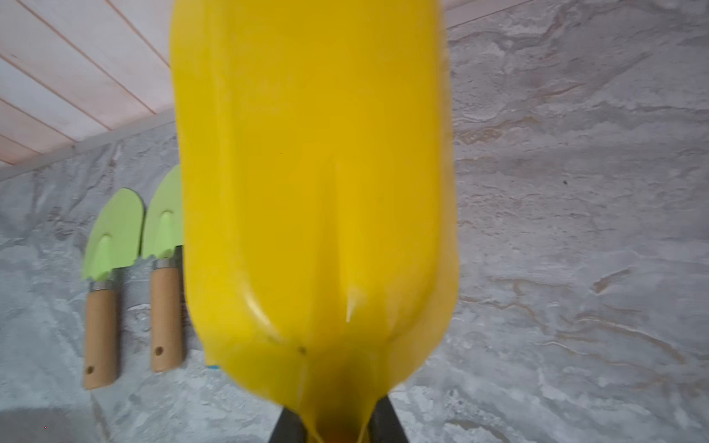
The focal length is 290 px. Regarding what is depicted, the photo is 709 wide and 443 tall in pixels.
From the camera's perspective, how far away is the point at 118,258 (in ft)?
0.88

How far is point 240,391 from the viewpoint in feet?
0.72

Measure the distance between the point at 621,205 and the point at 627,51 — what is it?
0.11 metres

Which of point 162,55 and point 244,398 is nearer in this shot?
point 244,398

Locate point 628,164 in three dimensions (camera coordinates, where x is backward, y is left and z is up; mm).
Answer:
(-201, -182, 35)

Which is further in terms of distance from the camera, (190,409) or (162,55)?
(162,55)

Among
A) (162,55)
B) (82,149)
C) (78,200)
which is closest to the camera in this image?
(162,55)

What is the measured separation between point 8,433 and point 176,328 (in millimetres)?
230

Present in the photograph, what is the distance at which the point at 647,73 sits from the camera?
21.4 cm

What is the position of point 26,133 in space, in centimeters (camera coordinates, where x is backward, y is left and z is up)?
(-36.1, 44.2, 11.1)

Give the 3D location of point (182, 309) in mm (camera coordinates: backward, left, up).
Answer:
(-248, 157, -75)

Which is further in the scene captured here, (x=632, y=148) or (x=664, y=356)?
(x=632, y=148)

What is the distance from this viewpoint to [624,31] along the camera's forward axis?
8.88 inches

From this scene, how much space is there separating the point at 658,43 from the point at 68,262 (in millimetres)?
569

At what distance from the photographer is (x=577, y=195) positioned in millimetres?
202

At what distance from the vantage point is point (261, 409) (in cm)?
21.1

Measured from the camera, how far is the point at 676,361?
0.550 ft

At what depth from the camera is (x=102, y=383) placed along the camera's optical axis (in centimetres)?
23.3

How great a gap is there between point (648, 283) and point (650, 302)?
0.01 meters

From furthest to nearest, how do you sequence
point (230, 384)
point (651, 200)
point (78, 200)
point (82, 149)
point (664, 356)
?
point (82, 149), point (78, 200), point (230, 384), point (651, 200), point (664, 356)

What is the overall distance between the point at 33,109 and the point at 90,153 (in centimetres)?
8.1

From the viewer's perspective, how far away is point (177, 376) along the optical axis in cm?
23.5

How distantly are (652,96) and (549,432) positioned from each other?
0.719ft
